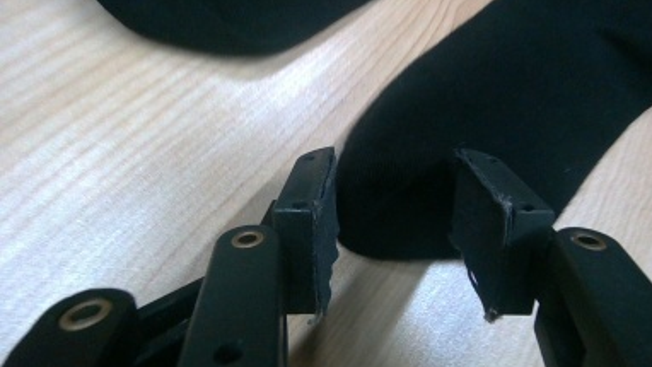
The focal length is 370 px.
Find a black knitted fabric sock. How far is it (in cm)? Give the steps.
Pixel: (531, 87)
Opposite edges: (450, 36), (576, 187)
Span in the image = sqrt((576 - 450)^2 + (187 - 36)^2) = 197 px
True span ≈ 7.5 cm
Depth = focal length * true span / span in the image = 370 * 7.5 / 197 = 14.1 cm
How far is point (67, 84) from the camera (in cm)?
11.2
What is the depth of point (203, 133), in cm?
11.5
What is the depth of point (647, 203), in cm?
14.0
